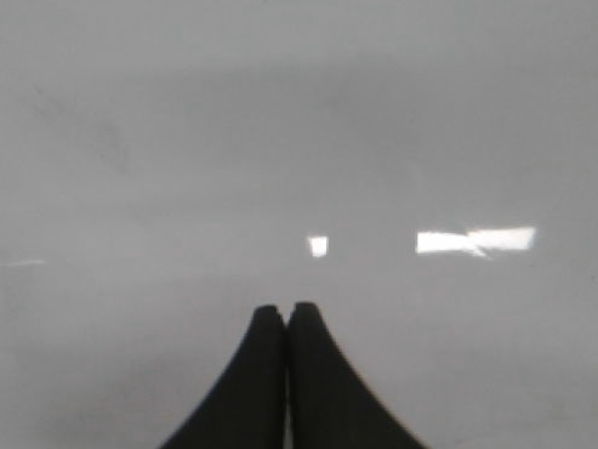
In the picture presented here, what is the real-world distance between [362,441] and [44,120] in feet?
0.43

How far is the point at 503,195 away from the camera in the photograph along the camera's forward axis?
149 mm

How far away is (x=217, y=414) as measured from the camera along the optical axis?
78 millimetres

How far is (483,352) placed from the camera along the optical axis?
0.15m

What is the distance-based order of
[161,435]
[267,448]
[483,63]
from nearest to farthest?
1. [267,448]
2. [483,63]
3. [161,435]

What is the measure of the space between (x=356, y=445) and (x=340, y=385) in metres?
0.01

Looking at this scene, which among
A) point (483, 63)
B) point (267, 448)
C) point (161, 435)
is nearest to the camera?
point (267, 448)

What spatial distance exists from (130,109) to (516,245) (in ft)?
0.35

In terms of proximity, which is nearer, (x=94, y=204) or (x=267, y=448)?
(x=267, y=448)

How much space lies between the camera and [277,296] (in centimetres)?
15.9

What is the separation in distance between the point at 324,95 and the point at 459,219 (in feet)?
0.15

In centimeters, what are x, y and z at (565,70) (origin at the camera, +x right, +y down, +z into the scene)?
(6.5, -3.7, 14.5)

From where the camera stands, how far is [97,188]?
0.535 feet

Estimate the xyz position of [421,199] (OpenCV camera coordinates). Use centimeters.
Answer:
(3.1, -0.6, 15.2)

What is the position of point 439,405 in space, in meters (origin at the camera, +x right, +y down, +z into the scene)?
(0.036, 0.046, 0.157)

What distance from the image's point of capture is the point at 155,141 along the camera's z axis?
0.523 ft

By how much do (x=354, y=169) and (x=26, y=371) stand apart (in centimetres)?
10.9

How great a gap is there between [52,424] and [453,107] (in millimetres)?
139

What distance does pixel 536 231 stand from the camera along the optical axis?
0.489ft

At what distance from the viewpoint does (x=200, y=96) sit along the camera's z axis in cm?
15.6

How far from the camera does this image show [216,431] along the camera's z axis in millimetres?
74

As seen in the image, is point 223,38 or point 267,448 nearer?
point 267,448
